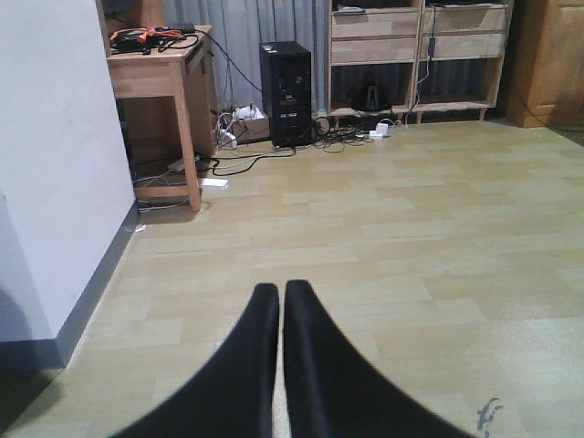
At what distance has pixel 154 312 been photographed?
137.3 cm

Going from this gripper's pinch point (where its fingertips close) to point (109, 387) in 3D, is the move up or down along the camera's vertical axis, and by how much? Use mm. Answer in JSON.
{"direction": "down", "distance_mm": 431}

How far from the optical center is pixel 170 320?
1474 mm

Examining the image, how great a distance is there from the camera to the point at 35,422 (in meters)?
1.04

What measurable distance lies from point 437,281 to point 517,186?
38.79 inches

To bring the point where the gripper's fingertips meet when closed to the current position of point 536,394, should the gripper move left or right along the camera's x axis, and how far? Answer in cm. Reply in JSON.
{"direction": "right", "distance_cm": 64.9}

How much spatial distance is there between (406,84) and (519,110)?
2.548 feet

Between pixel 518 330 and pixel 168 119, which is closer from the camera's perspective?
pixel 518 330

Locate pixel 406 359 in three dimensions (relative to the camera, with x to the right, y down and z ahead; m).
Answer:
(0.352, 0.452, 1.292)

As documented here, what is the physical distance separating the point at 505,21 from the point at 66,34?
8.742 ft

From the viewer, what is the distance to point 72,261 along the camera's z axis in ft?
4.54

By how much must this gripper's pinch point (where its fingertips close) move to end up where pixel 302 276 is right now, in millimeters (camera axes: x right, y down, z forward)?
(75, 252, 1545)

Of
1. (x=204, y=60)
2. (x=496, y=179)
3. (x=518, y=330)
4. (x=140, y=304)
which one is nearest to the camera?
(x=518, y=330)

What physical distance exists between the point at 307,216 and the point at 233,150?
3.396ft

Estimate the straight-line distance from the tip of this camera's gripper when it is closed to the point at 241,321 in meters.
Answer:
0.03

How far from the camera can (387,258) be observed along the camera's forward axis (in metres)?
1.75

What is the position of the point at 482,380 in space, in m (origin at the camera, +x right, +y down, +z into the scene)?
(0.531, 0.482, 1.213)

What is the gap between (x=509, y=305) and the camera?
4.862 ft

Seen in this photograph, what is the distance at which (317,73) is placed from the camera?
11.262 ft

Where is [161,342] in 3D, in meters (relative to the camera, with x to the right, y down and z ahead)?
(-0.334, 0.395, 1.257)

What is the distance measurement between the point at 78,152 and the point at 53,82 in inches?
9.55

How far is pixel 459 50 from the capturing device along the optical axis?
3.00 metres

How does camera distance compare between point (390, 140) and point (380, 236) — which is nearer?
point (380, 236)

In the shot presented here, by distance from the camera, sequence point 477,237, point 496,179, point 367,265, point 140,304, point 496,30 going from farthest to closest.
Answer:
point 496,30 → point 496,179 → point 477,237 → point 367,265 → point 140,304

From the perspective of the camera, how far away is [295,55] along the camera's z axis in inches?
105.07

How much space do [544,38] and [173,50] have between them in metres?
2.29

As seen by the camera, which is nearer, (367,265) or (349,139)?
(367,265)
